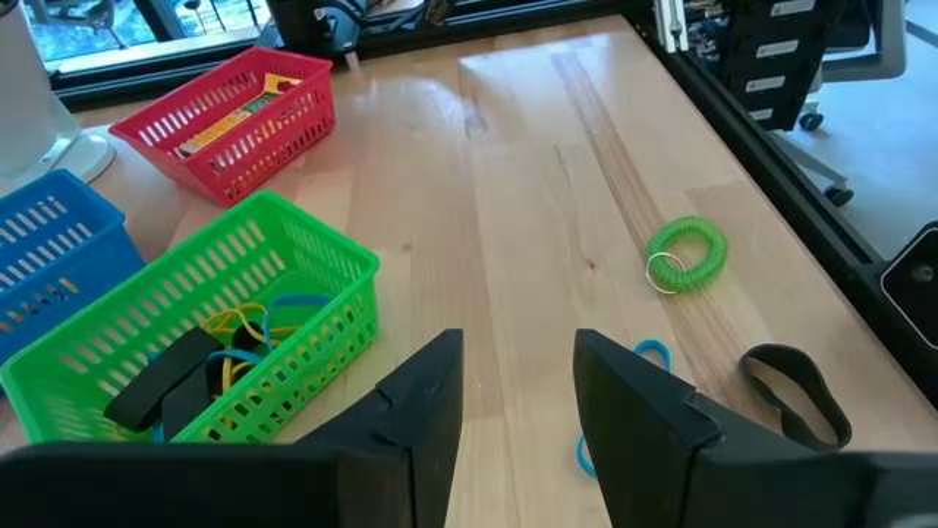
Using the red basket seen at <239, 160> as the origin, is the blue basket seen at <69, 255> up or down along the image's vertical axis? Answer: Down
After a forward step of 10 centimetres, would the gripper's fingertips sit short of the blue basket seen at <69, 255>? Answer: Yes
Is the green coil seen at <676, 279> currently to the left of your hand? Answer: No
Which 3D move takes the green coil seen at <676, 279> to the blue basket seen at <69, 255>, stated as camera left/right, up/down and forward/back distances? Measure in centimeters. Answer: Left 35.2 centimetres, then up 1.4 centimetres, then forward 1.1 centimetres
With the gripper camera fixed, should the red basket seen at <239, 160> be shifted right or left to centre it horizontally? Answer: Right
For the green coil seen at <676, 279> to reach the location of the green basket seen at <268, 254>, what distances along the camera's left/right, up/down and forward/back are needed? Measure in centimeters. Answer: Left 24.4 centimetres, then up 1.5 centimetres, then forward 3.6 centimetres
